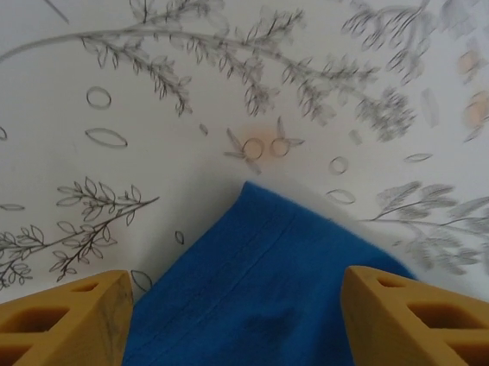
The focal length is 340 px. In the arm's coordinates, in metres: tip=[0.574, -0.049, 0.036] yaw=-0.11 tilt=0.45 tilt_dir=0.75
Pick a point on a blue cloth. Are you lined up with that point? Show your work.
Blue cloth: pixel (249, 297)
Spot straight below the gripper: (223, 266)
Gap right in the picture ~ 0.008 m
Gap up in the picture ~ -0.012 m
Picture right, in the arm's axes = (cos(yaw), sin(yaw)) = (cos(-0.11), sin(-0.11)) = (0.994, -0.110)
Picture up, in the arm's axes = (-sin(yaw), cos(yaw)) = (0.110, 0.994)
Move = gap right * picture right + gap up * picture up = 0.008 * (0.994, -0.110) + (-0.012) * (0.110, 0.994) = (0.007, -0.013) m
New position = tip + move = (0.574, -0.049) + (0.007, -0.013) = (0.581, -0.062) m
Distance to move = sqrt(0.007**2 + (-0.013)**2) = 0.015 m
Lined up (within 0.02 m)? 0.015 < 0.02, so yes
